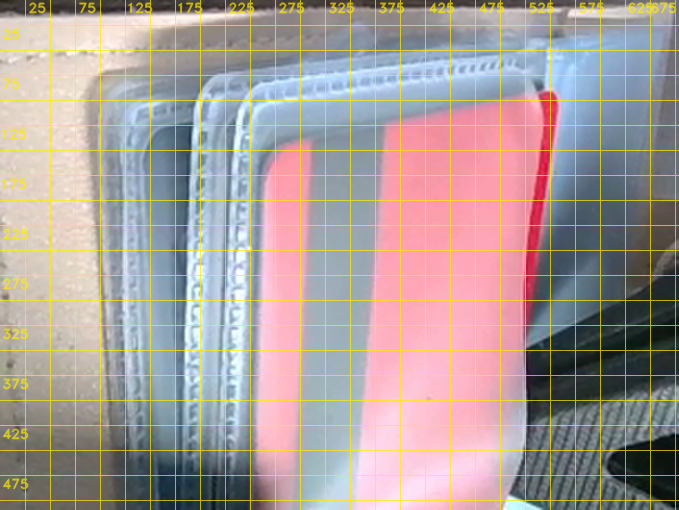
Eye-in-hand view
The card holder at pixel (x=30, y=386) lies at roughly 7.3 cm from the camera.
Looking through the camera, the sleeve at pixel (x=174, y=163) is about 7.9 cm away.
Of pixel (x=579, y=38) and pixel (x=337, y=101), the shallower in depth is pixel (x=337, y=101).
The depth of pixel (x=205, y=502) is 8.9 cm.
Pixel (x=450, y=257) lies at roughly 10.8 cm from the camera.
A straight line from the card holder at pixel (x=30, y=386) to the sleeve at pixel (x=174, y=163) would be 2.3 cm long.
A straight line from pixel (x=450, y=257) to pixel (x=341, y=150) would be 2.6 cm long.
